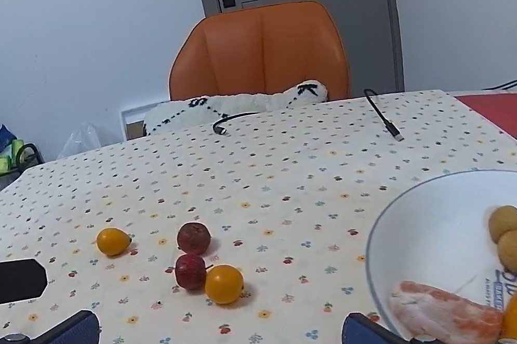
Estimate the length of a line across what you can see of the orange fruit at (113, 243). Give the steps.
Real size ~ 2.8 cm
Edges: (99, 232), (125, 252)
Apparent size = sqrt((125 - 99)**2 + (252 - 232)**2) = 33 px
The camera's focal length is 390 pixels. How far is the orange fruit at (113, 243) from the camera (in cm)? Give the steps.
Distance from the camera = focal length * real size / apparent size = 390 * 2.8 / 33 = 33.1 cm
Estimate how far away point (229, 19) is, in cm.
93.8
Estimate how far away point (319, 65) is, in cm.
82.1
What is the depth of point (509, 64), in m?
0.815
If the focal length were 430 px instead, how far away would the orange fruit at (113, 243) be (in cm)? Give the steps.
Distance from the camera = focal length * real size / apparent size = 430 * 2.8 / 33 = 36.5 cm
